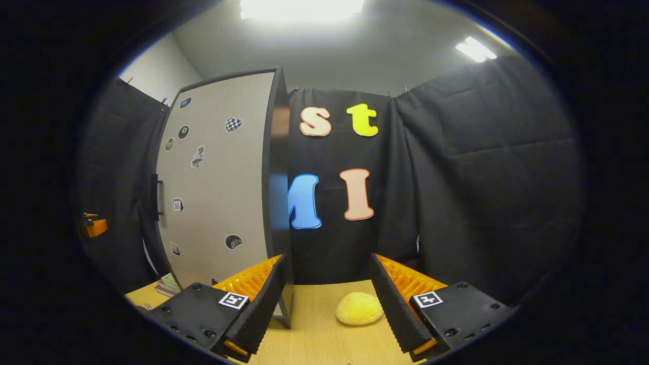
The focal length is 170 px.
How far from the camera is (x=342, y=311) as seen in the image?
16.42 inches

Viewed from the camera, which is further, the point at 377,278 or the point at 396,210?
the point at 396,210

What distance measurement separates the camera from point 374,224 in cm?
94.1

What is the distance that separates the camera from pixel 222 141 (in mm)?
348

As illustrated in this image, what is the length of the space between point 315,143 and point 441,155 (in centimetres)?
76.6

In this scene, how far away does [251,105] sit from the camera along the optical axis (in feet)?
1.20

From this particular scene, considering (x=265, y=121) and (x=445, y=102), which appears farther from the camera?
(x=445, y=102)

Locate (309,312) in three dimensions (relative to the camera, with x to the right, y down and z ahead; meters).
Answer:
(-0.058, 0.530, 0.423)

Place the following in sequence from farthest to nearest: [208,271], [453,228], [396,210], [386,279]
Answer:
[396,210] → [453,228] → [208,271] → [386,279]

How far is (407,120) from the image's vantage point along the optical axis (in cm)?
95.4

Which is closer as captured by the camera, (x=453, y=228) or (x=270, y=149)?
(x=270, y=149)

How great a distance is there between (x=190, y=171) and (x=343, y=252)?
2.996 feet

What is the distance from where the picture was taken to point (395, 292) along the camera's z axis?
0.07 metres

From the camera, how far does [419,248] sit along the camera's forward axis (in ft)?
2.64

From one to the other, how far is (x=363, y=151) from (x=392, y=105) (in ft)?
1.73

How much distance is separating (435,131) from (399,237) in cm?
74.6

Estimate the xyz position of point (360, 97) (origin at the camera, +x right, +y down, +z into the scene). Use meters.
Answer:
(0.278, -0.757, 1.126)

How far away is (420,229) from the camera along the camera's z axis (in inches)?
32.15

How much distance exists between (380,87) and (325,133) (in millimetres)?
734

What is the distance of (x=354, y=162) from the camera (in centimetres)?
101.5

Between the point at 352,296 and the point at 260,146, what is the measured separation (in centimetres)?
63.8

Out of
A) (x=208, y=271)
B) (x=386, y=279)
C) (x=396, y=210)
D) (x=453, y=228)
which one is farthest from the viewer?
(x=396, y=210)

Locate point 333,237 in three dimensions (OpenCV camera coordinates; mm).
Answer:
(52, 369, 934)
